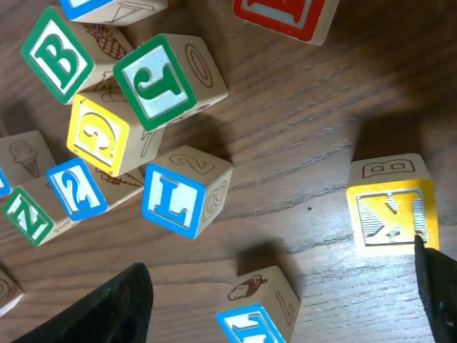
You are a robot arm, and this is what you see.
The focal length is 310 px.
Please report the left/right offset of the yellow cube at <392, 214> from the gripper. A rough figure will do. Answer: Close to 4 centimeters right.
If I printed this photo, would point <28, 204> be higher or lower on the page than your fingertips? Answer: Point <28, 204> is higher in the photo.
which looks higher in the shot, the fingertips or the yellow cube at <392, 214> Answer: In the shot, the yellow cube at <392, 214> appears higher than the fingertips.
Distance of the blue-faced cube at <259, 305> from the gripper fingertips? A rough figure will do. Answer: 6 centimeters away.
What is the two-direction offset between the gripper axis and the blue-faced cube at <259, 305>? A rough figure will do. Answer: Shift 1 centimeter left and 5 centimeters down.
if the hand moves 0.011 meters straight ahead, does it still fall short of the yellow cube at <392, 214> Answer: yes
